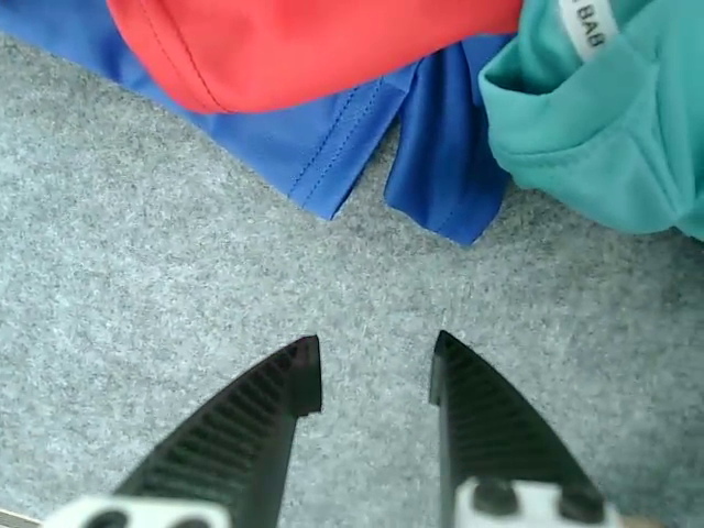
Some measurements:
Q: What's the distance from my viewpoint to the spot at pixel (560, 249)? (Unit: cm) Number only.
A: 21
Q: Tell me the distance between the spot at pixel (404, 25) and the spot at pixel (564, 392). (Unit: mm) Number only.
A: 167
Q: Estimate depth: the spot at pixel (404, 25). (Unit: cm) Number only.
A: 13
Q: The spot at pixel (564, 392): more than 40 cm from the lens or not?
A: No
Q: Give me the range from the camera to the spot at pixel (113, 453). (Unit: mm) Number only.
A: 253
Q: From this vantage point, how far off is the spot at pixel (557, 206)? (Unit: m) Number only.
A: 0.20
